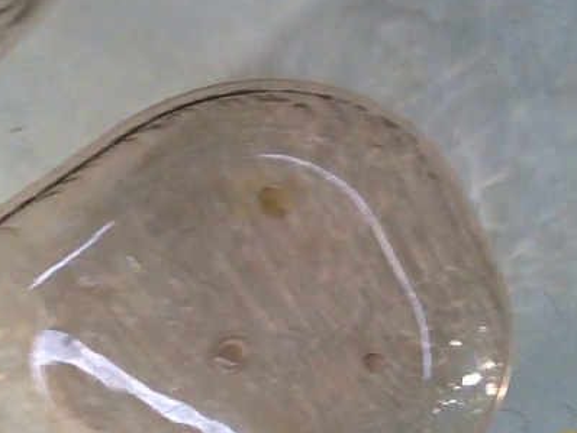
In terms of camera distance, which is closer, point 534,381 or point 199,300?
point 199,300

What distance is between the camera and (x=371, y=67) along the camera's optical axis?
0.145 metres

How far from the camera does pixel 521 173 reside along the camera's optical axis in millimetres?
168

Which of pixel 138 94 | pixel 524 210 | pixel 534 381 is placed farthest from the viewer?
pixel 534 381

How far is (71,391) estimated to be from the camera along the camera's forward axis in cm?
14.8

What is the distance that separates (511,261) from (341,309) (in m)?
0.056

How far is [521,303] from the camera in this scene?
0.606 feet

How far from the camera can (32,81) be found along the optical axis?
0.402 ft

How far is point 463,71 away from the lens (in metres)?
0.153

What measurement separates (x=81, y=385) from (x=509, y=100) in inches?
5.49

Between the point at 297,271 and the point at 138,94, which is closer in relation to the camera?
the point at 138,94

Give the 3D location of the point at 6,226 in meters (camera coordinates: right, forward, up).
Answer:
(-0.066, 0.130, -0.002)

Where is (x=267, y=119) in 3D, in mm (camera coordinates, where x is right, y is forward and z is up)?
(-5, 141, 24)

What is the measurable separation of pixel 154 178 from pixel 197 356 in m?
0.053

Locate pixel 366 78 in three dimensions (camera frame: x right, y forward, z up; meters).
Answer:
(0.019, 0.145, 0.034)

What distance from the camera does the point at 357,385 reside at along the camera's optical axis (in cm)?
17.6

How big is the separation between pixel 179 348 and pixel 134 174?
5.0 cm

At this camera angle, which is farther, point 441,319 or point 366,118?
point 441,319

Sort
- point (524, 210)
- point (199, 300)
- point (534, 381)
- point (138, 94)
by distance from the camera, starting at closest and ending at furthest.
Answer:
point (138, 94), point (199, 300), point (524, 210), point (534, 381)

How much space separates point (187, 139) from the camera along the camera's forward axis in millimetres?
137

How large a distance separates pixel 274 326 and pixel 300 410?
3.2cm

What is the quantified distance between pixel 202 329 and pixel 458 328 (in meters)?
0.082

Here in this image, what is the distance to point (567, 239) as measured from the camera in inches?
7.15
